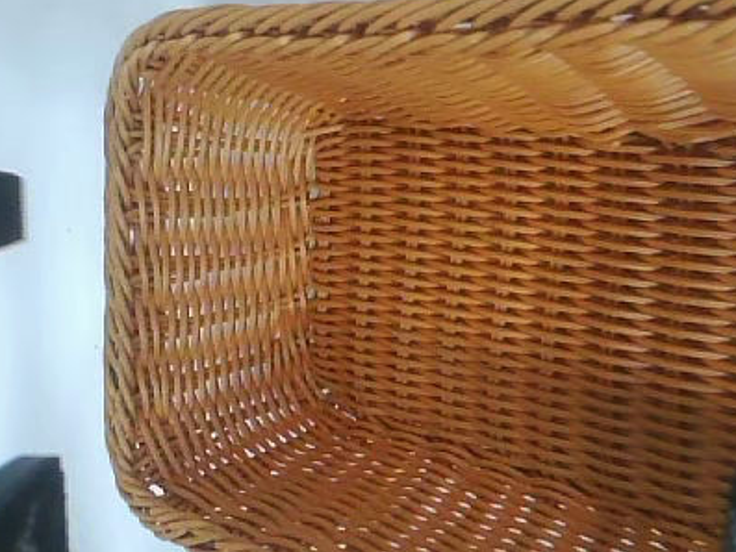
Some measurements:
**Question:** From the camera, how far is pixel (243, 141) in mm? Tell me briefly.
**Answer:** The depth is 371 millimetres.

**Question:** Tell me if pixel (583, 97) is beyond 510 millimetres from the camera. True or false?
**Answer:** False.

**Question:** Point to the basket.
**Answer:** (225, 58)

